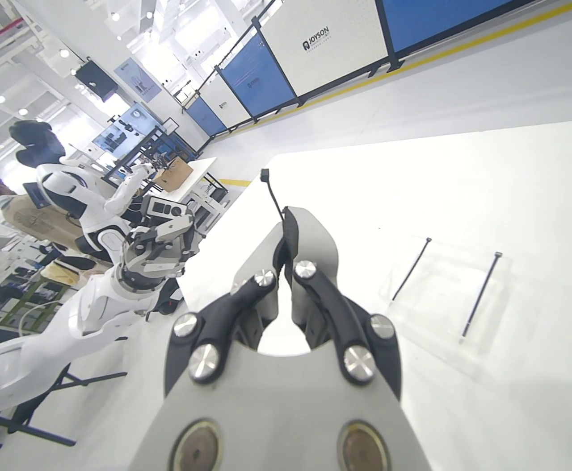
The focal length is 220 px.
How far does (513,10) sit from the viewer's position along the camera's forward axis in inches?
56.42

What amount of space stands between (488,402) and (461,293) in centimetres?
9.9

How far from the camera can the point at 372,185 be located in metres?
0.41

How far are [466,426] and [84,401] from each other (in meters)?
3.08

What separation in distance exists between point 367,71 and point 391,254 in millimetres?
2654

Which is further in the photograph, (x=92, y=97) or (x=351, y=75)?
(x=92, y=97)

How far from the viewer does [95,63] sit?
3.88 m

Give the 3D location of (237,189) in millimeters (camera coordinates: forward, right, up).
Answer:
(2449, -627, 444)

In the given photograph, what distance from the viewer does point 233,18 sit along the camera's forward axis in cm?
375.7

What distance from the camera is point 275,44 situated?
8.144 feet

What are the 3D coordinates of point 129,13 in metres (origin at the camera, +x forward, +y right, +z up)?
(3.942, -3.203, 4.258)

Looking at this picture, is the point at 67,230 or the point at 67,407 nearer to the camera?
the point at 67,230

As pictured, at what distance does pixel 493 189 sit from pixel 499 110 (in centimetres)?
130.5

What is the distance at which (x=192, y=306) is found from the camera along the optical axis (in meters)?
0.51

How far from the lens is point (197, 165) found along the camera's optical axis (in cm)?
179.7

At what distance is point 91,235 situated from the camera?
4.826 ft

